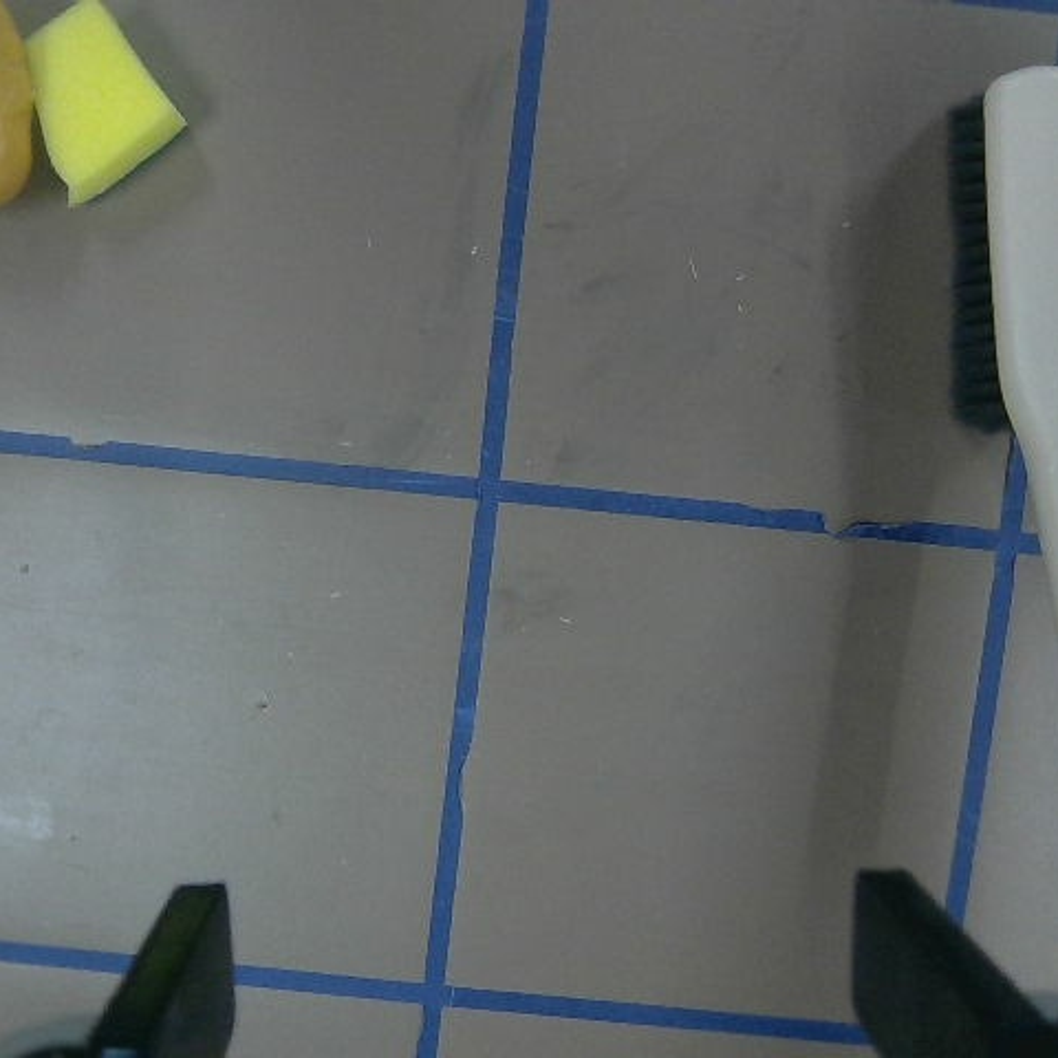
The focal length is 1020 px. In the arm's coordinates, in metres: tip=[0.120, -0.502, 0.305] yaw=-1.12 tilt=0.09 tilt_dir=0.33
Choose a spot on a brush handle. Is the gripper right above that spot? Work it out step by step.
Brush handle: at (1034, 109)
Going straight down, the gripper lands at: (484, 652)
Error right in the picture ≈ 0.219 m
Error up in the picture ≈ 0.217 m
Picture right, in the arm's axes = (cos(yaw), sin(yaw)) = (cos(-1.12), sin(-1.12)) = (0.436, -0.900)
Picture up, in the arm's axes = (-sin(yaw), cos(yaw)) = (0.900, 0.436)
Move = error right × picture right + error up × picture up = 0.219 × (0.436, -0.900) + 0.217 × (0.900, 0.436) = (0.291, -0.102) m
New position = tip + move = (0.120, -0.502) + (0.291, -0.102) = (0.411, -0.604) m
Length of the move = √(0.291² + (-0.102)²) = 0.308 m
Lined up (within 0.02 m)? 0.308 ≥ 0.02, so no
